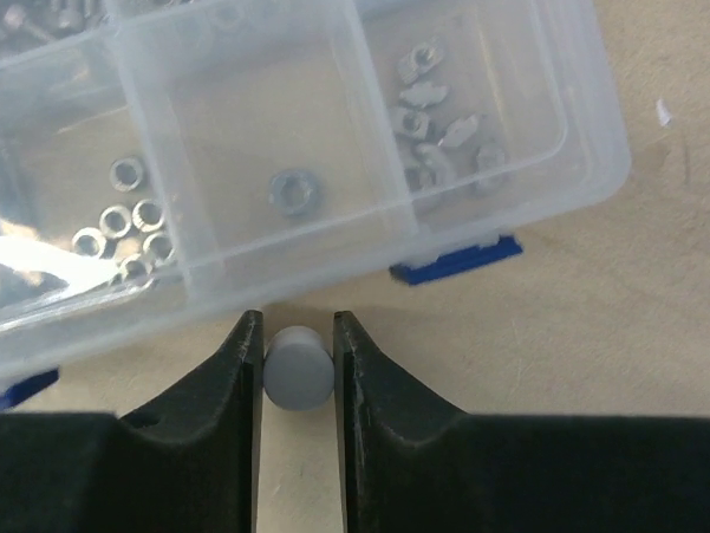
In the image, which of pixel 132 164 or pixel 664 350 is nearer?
pixel 132 164

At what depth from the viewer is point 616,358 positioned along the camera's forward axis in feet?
0.548

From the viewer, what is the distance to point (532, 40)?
0.144 metres

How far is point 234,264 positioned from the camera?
0.371 ft

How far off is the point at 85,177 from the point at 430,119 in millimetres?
100

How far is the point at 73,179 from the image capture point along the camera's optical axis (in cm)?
14.1

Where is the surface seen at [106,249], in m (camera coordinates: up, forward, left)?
(0.005, 0.143, 0.072)

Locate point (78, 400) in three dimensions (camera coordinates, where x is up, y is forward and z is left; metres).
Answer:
(-0.041, 0.149, 0.085)

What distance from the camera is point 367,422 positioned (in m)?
0.091

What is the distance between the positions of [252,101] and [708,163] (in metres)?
0.140

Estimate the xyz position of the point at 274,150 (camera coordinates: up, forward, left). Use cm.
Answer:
(3.3, 14.6, 2.3)

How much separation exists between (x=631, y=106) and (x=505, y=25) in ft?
0.162

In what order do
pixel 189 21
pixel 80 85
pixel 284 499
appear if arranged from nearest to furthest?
pixel 189 21 → pixel 80 85 → pixel 284 499

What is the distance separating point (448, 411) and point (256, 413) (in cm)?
5.6

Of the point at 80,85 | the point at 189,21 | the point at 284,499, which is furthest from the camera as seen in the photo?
the point at 284,499

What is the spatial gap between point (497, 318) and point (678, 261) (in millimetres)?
59

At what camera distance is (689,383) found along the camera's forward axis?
0.170 metres

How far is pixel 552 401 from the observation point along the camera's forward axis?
0.543ft

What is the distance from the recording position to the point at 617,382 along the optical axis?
16.8 cm

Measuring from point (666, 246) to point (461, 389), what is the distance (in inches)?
3.04

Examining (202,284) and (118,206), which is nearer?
(202,284)

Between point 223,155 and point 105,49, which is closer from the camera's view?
point 105,49

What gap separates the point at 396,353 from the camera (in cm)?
15.9
